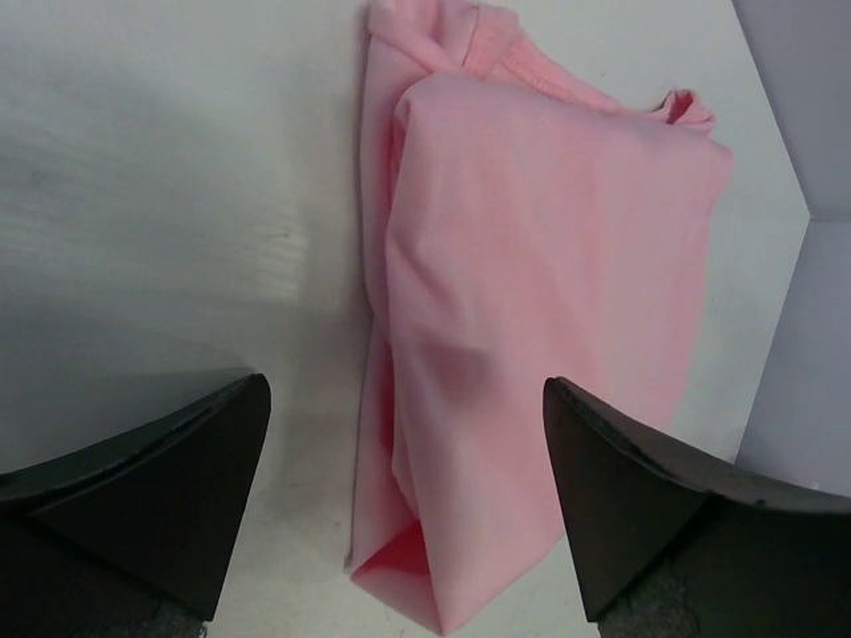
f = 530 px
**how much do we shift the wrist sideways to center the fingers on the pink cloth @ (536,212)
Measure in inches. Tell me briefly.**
1.8 inches right, more or less.

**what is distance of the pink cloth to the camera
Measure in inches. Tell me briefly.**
Close to 7.3 inches.

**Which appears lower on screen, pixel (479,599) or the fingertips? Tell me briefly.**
In the frame, pixel (479,599) appears lower than the fingertips.

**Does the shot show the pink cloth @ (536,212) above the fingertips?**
Yes.

